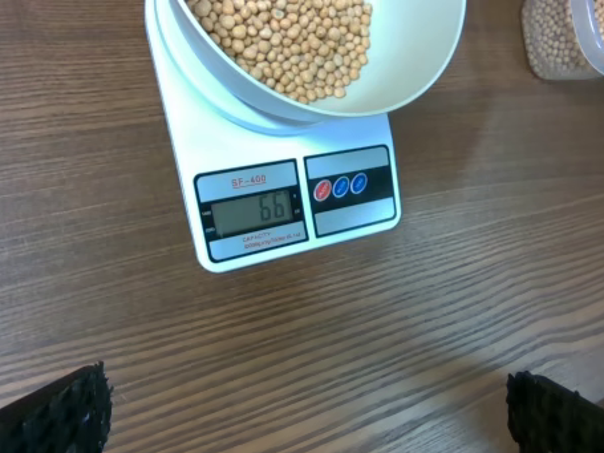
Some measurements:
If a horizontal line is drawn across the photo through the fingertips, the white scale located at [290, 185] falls above it.
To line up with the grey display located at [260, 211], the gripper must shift left.
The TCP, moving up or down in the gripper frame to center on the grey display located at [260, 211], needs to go 33 mm down.
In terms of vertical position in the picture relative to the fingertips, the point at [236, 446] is further down.
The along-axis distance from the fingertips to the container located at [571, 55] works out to 317 mm.
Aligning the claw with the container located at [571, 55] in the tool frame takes 209 mm right and 54 mm up.
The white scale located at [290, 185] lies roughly 201 mm from the fingertips.
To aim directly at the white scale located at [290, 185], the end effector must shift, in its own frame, down.
